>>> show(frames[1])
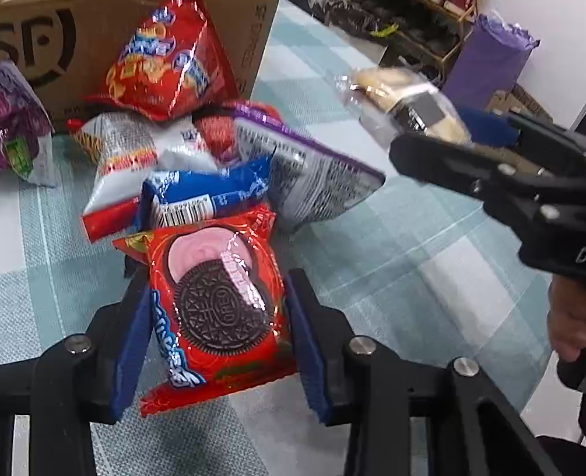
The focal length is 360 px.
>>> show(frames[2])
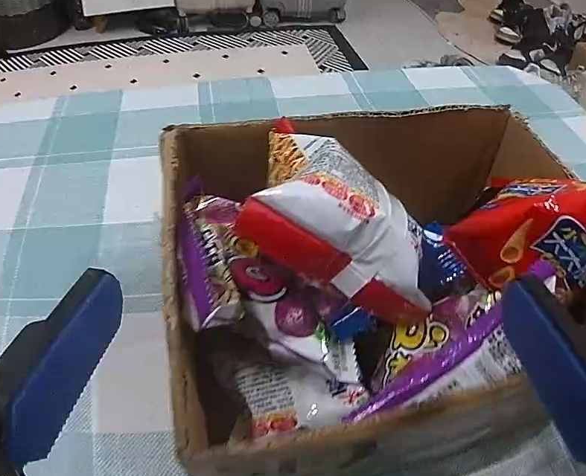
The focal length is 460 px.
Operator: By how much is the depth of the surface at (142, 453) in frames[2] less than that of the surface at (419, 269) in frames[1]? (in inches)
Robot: 1.8 inches
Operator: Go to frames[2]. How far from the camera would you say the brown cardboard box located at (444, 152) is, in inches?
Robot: 12.2 inches
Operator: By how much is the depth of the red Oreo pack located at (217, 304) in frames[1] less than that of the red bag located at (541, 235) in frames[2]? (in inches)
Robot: 3.3 inches
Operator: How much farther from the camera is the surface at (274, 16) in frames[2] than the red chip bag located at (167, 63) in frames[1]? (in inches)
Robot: 76.5 inches
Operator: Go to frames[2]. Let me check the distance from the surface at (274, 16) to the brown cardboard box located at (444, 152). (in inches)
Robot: 83.7 inches
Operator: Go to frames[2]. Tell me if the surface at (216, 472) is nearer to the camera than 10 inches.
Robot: yes
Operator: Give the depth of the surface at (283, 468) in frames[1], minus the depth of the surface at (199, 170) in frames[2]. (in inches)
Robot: -4.3 inches
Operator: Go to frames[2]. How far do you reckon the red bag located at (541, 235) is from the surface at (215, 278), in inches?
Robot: 5.9 inches
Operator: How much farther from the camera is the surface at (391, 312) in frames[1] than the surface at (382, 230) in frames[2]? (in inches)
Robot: 2.9 inches
